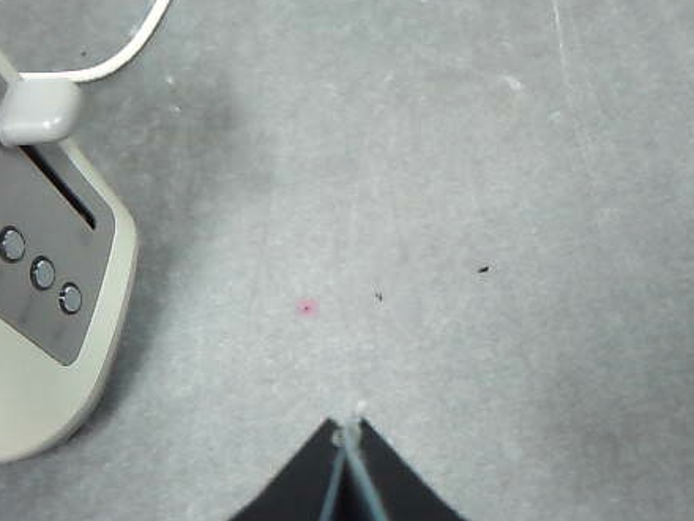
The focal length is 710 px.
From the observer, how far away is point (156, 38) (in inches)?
19.32

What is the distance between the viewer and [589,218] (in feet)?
1.13

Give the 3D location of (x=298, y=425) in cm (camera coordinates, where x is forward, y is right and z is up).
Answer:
(32.0, -2.2, -7.5)

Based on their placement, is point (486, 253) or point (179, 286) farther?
point (179, 286)

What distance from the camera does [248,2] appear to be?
491 millimetres

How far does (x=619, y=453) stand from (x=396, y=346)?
0.346ft

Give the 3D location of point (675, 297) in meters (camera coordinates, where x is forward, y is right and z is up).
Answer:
(0.314, 0.146, -0.017)

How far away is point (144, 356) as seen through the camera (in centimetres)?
35.7

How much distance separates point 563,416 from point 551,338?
36mm

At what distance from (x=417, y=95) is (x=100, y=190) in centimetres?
18.3

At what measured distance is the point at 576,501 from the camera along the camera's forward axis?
27.7 cm

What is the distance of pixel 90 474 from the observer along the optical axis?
328mm

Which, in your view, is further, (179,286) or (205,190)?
(205,190)

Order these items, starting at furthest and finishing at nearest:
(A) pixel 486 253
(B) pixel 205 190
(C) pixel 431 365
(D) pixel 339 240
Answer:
(B) pixel 205 190, (D) pixel 339 240, (A) pixel 486 253, (C) pixel 431 365

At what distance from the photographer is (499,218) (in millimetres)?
356

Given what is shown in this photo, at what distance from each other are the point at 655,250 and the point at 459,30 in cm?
18.5

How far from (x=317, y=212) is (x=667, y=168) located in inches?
6.96

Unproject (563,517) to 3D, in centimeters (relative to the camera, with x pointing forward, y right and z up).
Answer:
(27.5, 8.5, -10.1)

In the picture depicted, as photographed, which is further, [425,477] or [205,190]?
[205,190]

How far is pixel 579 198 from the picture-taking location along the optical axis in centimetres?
35.2

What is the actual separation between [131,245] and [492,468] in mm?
205

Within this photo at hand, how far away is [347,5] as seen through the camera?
467mm

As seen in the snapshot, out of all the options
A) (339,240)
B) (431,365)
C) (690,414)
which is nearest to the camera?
(690,414)
